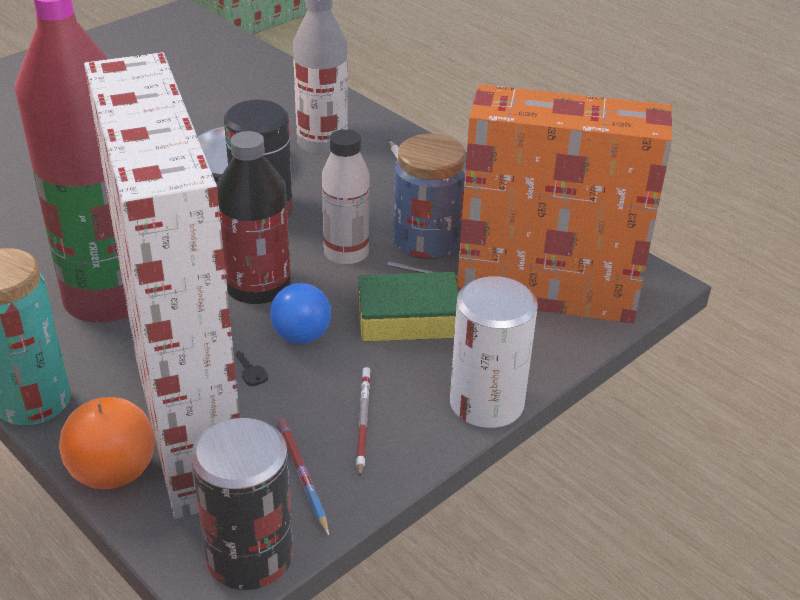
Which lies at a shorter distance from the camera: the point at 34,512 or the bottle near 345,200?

In this photo, of the point at 34,512 and the bottle near 345,200, the one closer to the camera is the bottle near 345,200.

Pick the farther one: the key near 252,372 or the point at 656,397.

Of the key near 252,372 and the point at 656,397, the one with the larger depth is the point at 656,397.

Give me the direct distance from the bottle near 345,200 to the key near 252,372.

The bottle near 345,200 and the key near 252,372 are 0.201 m apart.

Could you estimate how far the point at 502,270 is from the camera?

The camera sees the point at 502,270 at a depth of 1.046 m.

